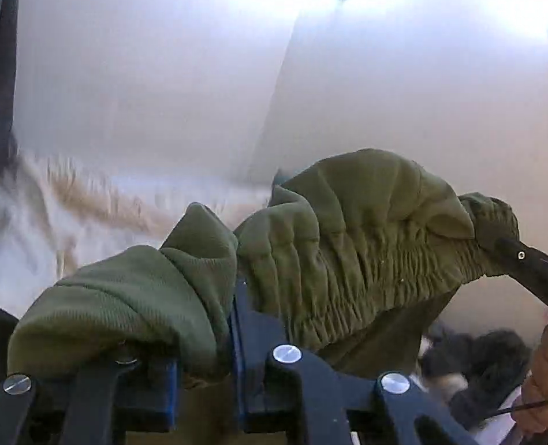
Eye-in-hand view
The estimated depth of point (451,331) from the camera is 120 centimetres.
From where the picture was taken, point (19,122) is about 128 centimetres away.
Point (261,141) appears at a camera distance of 213 centimetres.
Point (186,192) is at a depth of 158 centimetres.
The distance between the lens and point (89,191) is 120 centimetres.
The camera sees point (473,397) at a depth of 86 centimetres.
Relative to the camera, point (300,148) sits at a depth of 190 centimetres.
